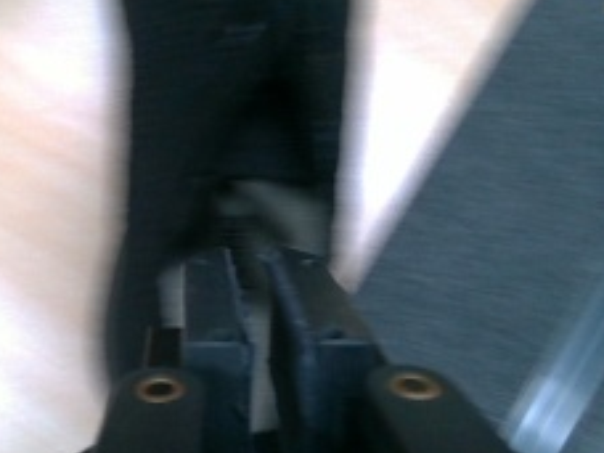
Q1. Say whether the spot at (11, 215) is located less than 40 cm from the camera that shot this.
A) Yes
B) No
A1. A)

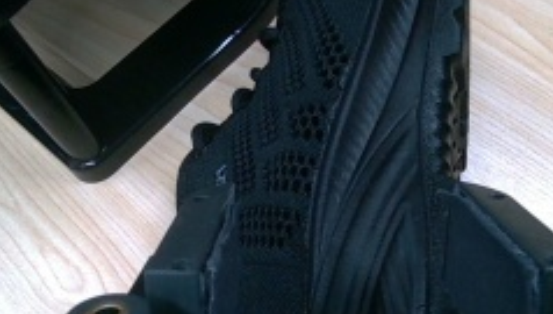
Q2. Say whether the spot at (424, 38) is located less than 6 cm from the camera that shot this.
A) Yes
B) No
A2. B)

